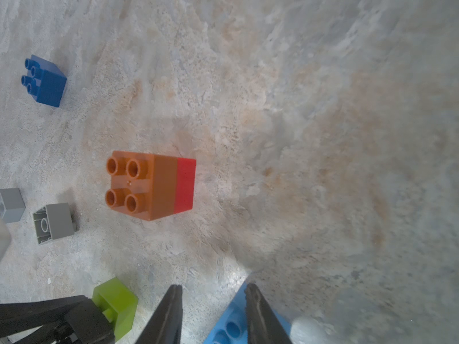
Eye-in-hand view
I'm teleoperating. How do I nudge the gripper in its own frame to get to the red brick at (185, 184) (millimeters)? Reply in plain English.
The TCP reaches the red brick at (185, 184) after a tool-frame translation of 17 millimeters to the left, 32 millimeters up and 44 millimeters forward.
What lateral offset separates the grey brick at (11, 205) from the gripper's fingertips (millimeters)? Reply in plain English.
The left/right gap between the gripper fingers and the grey brick at (11, 205) measures 266 millimeters to the left.
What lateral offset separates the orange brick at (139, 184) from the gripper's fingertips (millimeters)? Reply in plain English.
The left/right gap between the gripper fingers and the orange brick at (139, 184) measures 39 millimeters to the left.
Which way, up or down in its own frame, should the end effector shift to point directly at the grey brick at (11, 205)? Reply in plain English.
In the gripper frame, the vertical direction toward the grey brick at (11, 205) is down.
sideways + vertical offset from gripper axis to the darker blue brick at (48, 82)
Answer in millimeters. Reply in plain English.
Aligning the claw with the darker blue brick at (48, 82) in gripper coordinates takes 165 millimeters to the left and 84 millimeters up.
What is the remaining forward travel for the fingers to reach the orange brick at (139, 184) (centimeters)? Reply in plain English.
Projected onto the approach axis, the distance from the fingertips to the orange brick at (139, 184) comes to 3 centimeters.
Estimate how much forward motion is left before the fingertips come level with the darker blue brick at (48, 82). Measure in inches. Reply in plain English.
Moving straight along its axis, the tool tip reaches the level of the darker blue brick at (48, 82) after 6 inches.
